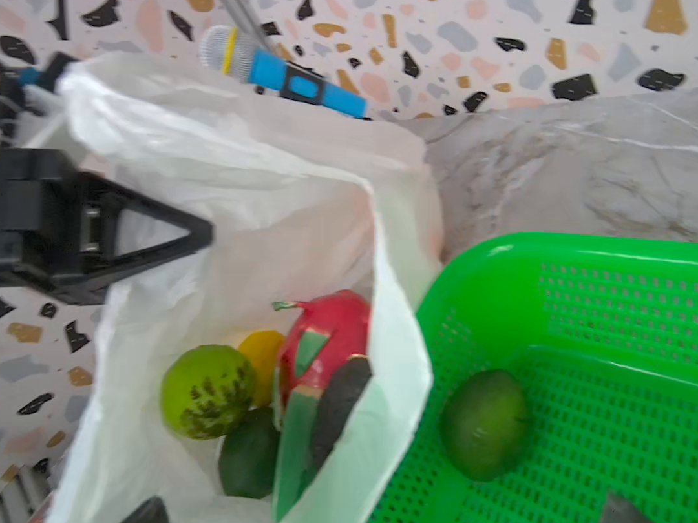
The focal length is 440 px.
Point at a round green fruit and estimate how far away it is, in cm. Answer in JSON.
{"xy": [485, 421], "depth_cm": 29.4}
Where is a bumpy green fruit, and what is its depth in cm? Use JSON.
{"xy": [207, 390], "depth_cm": 34.5}
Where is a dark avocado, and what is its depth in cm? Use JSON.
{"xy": [341, 405], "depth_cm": 30.9}
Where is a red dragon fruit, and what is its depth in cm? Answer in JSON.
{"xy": [331, 331], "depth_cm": 37.2}
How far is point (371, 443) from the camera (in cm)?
25.1
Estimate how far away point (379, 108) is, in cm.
79.6
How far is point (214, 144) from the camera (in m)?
0.272
